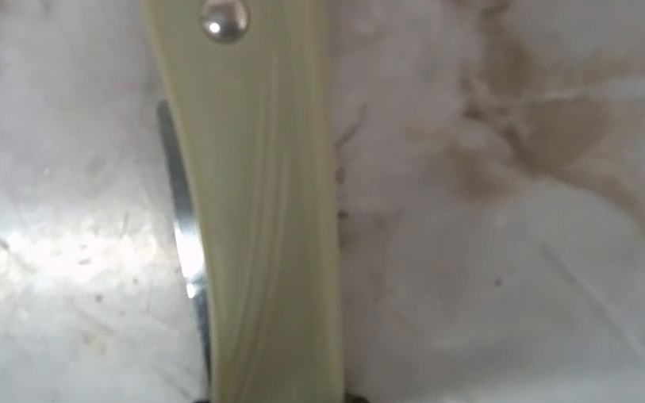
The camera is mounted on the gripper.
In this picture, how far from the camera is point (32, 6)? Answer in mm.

67mm.

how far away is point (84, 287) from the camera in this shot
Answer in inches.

About 3.5in.

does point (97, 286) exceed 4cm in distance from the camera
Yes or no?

Yes.

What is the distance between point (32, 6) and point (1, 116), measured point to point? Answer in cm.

It's about 1.7cm.

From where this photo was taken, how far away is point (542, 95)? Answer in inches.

It's about 3.0in away.

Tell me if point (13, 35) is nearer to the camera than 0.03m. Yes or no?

No.

